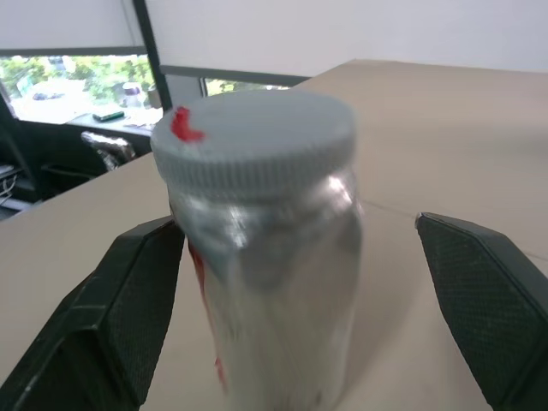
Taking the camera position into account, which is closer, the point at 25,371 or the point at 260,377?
the point at 25,371

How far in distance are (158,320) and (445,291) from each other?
71 millimetres

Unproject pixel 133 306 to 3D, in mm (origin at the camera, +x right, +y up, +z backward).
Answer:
(-28, -19, -65)

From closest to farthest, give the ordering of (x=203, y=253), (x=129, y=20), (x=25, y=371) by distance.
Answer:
(x=25, y=371) < (x=203, y=253) < (x=129, y=20)

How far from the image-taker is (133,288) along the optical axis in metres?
0.065

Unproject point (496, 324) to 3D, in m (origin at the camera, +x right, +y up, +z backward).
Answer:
(0.043, -0.023, -0.065)

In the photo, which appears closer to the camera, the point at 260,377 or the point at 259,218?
the point at 259,218

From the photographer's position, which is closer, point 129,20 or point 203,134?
point 203,134

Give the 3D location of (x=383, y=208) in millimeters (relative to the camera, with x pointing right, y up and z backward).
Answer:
(72, -1, -224)

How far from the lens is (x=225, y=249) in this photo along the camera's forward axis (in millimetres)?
70

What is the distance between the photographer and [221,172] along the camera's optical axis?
0.203 ft

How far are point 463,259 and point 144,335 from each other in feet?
0.237

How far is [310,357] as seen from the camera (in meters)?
0.096

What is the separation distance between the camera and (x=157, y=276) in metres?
0.076

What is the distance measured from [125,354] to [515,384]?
0.072 m

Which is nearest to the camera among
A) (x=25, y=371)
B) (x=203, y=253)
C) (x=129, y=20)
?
(x=25, y=371)

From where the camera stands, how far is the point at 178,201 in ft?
0.243

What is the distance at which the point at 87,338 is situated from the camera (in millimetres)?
56

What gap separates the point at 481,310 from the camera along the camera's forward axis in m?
0.070

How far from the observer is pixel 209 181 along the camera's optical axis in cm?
6.3
